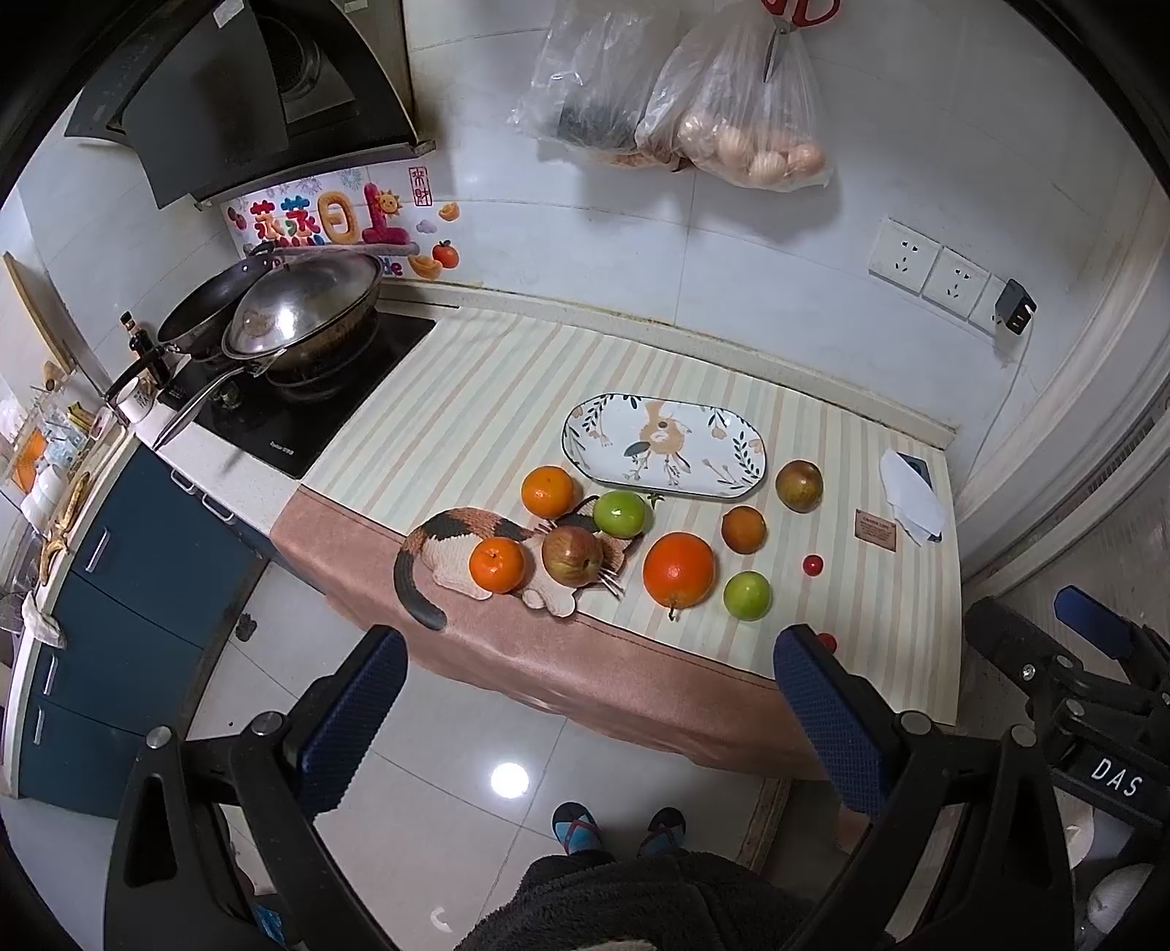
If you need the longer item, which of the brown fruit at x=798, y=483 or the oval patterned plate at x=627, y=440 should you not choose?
The brown fruit.
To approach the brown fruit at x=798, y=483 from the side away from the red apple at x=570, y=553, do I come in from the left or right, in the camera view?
Right.
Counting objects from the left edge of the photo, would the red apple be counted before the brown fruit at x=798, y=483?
Yes.
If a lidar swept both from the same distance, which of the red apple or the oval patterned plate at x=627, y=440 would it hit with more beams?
The oval patterned plate.
